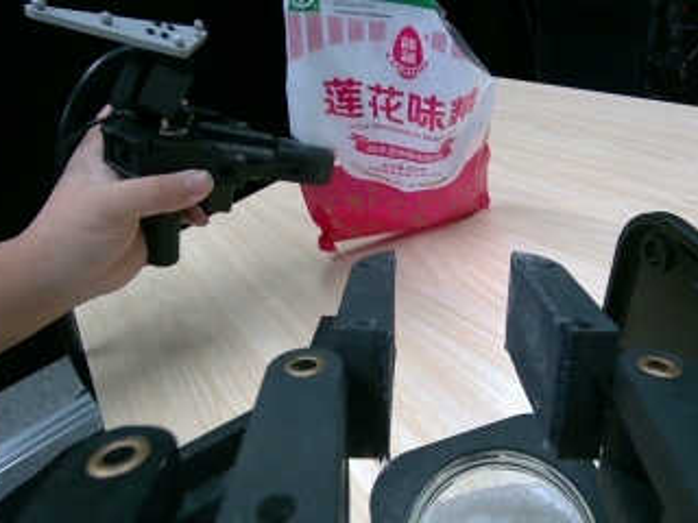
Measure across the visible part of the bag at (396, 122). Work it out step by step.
Physical size: about 14.2 cm
Endpoints: (292, 126), (490, 120)
Size in the image = sqrt((490 - 292)^2 + (126 - 120)^2) = 198 px
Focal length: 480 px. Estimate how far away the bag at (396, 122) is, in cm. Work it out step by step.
Distance from the camera = focal length * physical size / size in the image = 480 * 14.2 / 198 = 34.4 cm
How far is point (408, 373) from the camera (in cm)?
29.8
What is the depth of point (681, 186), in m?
0.392
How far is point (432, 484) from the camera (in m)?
0.157
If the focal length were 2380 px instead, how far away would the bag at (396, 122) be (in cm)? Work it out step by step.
Distance from the camera = focal length * physical size / size in the image = 2380 * 14.2 / 198 = 170.7 cm
